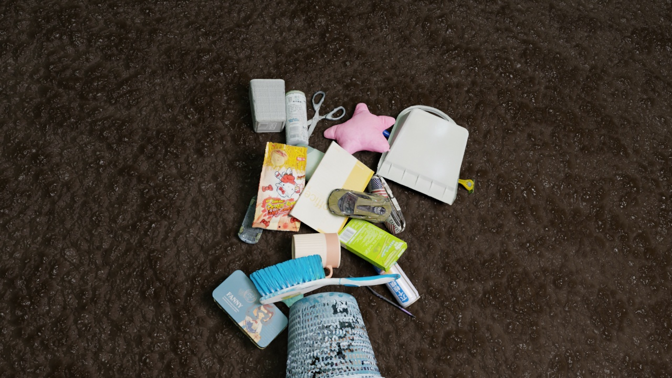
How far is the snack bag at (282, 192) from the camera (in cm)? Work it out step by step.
Opposite edges: (288, 145), (275, 230)
True size parallel to the image plane ≈ 20.6 cm
Apparent size = √((288 - 275)² + (230 - 145)²) = 86 px
Focal length ≈ 480 px
Distance from the camera = focal length × true size / apparent size = 480 × 20.6 / 86 = 115.0 cm
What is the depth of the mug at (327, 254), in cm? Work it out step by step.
Opposite edges: (291, 255), (340, 255)
True size parallel to the image plane ≈ 11.5 cm
Apparent size = 340 - 291 = 49 px
Distance from the camera = focal length × true size / apparent size = 480 × 11.5 / 49 = 112.7 cm
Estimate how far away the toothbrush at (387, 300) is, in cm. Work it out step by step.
Opposite edges: (366, 286), (414, 317)
True size parallel to the image plane ≈ 14.0 cm
Apparent size = √((414 - 366)² + (317 - 286)²) = 57 px
Distance from the camera = focal length × true size / apparent size = 480 × 14.0 / 57 = 117.9 cm
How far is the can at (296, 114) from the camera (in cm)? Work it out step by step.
Opposite edges: (294, 90), (297, 145)
True size parallel to the image plane ≈ 14.5 cm
Apparent size = √((297 - 294)² + (145 - 90)²) = 55 px
Distance from the camera = focal length × true size / apparent size = 480 × 14.5 / 55 = 126.5 cm
